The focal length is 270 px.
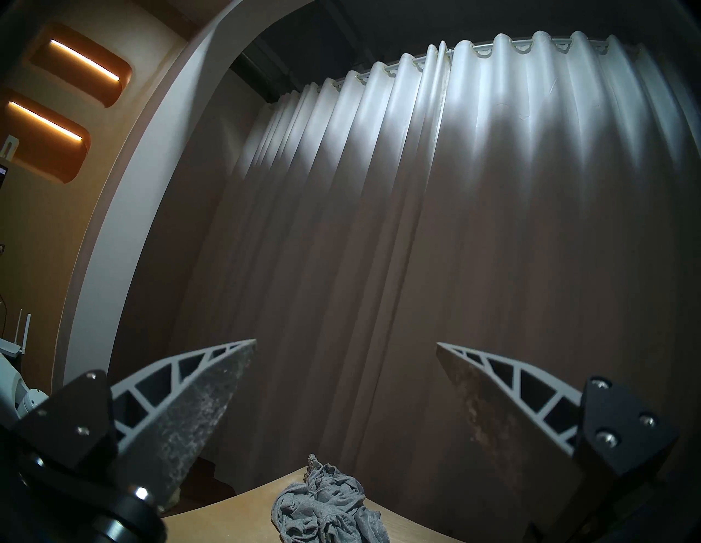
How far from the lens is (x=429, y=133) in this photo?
1.317 m

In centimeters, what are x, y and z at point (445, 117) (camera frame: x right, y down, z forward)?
(52.0, -80.1, 130.8)

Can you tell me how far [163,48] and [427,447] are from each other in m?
2.775

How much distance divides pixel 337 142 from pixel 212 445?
204.2 cm

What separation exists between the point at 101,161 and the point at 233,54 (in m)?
1.025

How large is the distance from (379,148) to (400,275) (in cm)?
77.1

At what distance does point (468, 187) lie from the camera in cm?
115.6

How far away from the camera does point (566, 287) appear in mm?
855

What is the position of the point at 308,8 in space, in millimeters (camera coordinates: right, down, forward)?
(-498, -3462, 2920)

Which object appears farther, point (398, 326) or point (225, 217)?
point (225, 217)

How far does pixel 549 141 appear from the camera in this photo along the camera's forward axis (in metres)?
1.009

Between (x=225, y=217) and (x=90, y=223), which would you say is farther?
(x=225, y=217)

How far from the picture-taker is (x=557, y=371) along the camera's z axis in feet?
2.613

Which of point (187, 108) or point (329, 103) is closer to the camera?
point (187, 108)

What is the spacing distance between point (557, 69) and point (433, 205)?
39.40 inches

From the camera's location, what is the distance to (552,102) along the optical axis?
3.352 feet

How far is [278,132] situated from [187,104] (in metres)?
0.982

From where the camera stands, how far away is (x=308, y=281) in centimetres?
140.9

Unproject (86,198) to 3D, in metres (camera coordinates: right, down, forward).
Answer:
(-1.552, -0.431, 1.315)

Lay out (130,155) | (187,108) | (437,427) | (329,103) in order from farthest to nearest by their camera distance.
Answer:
(329,103)
(187,108)
(130,155)
(437,427)

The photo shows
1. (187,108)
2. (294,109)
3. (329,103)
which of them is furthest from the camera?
(294,109)

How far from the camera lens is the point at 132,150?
108.1cm

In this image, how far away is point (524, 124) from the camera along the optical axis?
110.9cm
